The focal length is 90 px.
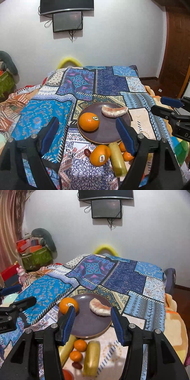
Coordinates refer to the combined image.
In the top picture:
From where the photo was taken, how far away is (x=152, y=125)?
306mm

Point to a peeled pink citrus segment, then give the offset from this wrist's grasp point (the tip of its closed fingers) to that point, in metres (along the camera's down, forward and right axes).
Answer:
(114, 111), offset (0.029, 0.206, 0.087)

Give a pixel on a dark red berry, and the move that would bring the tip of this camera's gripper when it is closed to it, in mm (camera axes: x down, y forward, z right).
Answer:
(87, 152), offset (132, 92, -9)

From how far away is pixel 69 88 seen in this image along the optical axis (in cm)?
43.2

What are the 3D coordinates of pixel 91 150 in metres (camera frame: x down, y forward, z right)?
(0.170, 0.237, -0.007)

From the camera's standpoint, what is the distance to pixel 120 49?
1326 mm

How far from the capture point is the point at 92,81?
556mm

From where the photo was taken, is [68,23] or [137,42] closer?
[68,23]

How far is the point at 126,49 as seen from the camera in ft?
4.45

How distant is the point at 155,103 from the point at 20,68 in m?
1.68

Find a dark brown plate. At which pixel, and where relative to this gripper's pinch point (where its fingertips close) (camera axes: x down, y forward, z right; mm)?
(106,134), offset (98, 151, 51)

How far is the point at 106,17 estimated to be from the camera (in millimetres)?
954

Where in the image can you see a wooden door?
[177, 51]

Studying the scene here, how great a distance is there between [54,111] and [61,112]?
0.094ft

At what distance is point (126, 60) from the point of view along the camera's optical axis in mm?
1481

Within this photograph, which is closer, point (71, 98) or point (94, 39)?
point (71, 98)

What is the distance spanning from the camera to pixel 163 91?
158.3 cm

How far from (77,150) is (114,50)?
1.45 m

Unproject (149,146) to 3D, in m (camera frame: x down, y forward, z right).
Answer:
(0.047, 0.061, 0.051)

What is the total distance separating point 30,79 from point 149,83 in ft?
7.94

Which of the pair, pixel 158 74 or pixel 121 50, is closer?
pixel 121 50

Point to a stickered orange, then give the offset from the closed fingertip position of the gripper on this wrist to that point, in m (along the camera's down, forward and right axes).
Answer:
[89, 121], offset (0.047, 0.135, -0.005)

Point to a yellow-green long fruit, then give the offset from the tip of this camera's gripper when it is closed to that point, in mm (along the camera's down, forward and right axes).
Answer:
(117, 157), offset (135, 64, 75)
